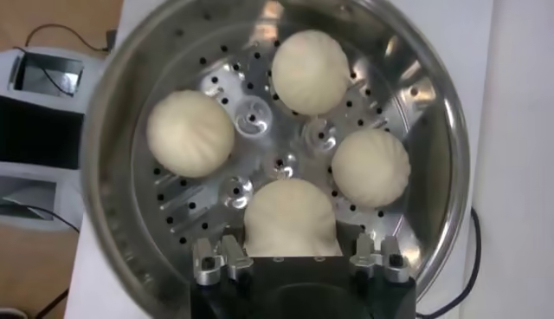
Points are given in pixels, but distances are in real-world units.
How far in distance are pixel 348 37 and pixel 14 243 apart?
1342 mm

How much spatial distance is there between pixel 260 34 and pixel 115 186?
7.65 inches

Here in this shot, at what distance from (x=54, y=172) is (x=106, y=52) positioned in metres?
0.52

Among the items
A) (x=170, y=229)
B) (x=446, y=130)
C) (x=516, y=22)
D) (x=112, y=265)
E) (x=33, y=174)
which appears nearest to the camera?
(x=112, y=265)

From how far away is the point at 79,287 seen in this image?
0.40 metres

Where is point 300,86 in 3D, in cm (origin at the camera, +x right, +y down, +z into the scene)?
(1.8, -6.7, 24.5)

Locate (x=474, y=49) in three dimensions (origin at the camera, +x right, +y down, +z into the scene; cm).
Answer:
(32.6, -19.1, 47.1)

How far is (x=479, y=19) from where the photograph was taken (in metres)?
0.47

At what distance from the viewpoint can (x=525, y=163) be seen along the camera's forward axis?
1.503 feet

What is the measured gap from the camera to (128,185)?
0.25 m

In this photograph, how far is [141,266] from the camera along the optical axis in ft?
0.72

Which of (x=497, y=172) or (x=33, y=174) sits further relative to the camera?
(x=33, y=174)

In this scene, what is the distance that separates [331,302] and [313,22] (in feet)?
0.82

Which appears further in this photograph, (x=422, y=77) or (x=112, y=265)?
(x=422, y=77)

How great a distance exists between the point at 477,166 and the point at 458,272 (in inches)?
6.83

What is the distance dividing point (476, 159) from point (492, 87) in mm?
124

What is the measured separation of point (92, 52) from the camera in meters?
1.10

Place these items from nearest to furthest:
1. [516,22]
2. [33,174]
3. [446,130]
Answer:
[446,130]
[516,22]
[33,174]

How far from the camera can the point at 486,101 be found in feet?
1.55

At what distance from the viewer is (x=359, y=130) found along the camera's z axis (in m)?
0.29

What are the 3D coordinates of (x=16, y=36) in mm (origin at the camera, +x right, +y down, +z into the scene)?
(-1002, -487, 1081)

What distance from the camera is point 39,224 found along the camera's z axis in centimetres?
86.3

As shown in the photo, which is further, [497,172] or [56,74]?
[56,74]
